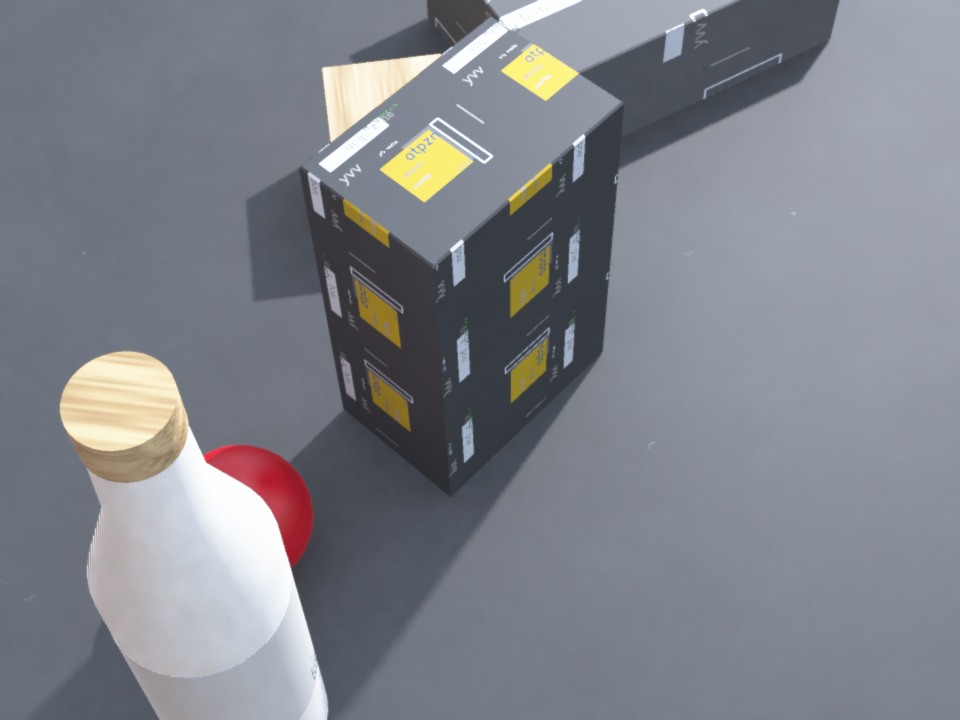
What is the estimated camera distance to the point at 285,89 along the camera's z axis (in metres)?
0.76

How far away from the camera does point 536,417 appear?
65.6 cm

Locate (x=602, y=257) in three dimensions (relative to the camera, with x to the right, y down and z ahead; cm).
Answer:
(4.9, -4.1, 60.7)

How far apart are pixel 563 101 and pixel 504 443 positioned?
167 mm

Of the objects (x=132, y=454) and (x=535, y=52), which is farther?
(x=535, y=52)

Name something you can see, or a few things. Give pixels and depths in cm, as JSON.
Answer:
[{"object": "box", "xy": [467, 248], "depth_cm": 51.1}]

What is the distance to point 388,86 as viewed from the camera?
2.258ft

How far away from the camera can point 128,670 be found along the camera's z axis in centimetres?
59.7

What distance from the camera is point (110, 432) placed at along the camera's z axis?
1.271 feet

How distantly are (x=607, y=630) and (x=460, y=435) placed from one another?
96 mm

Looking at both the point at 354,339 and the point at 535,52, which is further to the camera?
the point at 354,339

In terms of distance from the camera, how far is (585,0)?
0.71m

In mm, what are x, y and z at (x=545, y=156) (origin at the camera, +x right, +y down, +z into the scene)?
(23, -70, 524)

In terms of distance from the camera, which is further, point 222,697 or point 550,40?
point 550,40

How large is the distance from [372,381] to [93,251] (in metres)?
0.18

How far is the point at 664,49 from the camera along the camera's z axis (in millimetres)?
704

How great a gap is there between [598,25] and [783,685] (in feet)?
1.00

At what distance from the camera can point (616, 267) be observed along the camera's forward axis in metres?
0.70
